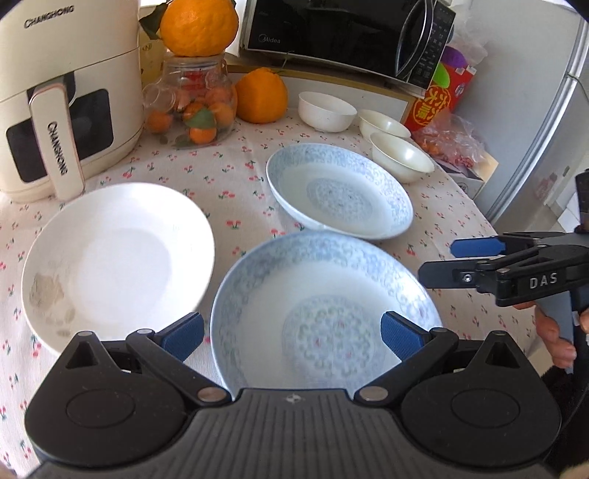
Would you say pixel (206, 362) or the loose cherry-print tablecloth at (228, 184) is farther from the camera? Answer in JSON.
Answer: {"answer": "loose cherry-print tablecloth at (228, 184)"}
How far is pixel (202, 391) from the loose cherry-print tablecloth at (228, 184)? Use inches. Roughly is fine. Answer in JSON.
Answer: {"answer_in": 11}
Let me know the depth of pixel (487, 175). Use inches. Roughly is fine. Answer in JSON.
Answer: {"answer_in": 30}
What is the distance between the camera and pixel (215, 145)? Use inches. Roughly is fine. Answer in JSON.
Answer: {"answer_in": 14}
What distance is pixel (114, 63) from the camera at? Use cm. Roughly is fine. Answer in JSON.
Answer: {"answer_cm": 19}
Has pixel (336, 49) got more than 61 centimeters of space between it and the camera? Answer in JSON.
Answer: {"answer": false}
